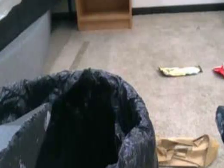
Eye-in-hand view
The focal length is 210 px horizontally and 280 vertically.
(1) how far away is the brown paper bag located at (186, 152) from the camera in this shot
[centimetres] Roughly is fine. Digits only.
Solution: 56
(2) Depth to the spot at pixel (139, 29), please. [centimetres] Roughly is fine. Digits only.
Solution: 153
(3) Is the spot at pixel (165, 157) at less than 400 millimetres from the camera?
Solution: nope
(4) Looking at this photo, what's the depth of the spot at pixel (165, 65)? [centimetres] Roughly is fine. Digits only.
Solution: 106
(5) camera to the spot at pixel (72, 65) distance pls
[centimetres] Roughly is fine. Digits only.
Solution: 116
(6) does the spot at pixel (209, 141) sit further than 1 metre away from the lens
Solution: nope
